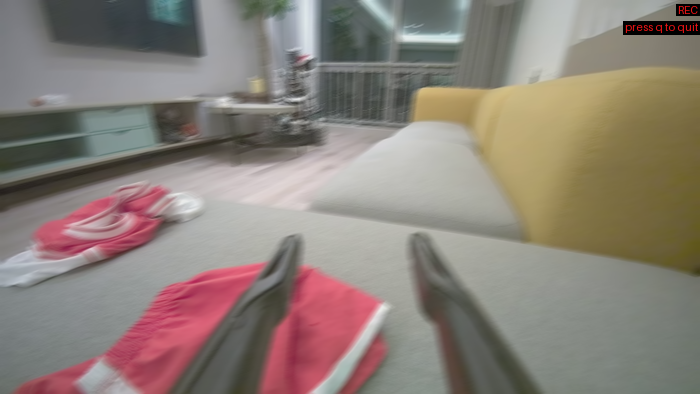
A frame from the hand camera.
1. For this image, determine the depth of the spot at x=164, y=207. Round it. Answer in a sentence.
The camera is 0.5 meters from the spot at x=164, y=207.
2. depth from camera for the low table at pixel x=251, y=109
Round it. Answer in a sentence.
It's 2.1 meters away.
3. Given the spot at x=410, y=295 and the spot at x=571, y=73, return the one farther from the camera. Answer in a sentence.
The spot at x=571, y=73 is the more distant one.
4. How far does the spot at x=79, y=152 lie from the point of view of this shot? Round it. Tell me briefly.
1.8 meters or so.
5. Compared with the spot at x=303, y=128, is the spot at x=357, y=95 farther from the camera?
Yes
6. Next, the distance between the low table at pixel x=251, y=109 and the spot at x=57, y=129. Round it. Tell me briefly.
Close to 1.3 meters.
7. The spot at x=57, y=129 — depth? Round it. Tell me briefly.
1.7 meters or so.
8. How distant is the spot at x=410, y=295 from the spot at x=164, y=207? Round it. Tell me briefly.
Around 0.4 meters, point to point.
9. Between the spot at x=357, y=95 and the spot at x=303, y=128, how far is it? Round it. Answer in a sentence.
I get 1.5 meters.
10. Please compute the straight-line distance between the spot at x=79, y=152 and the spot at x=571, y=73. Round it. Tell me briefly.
~3.1 meters
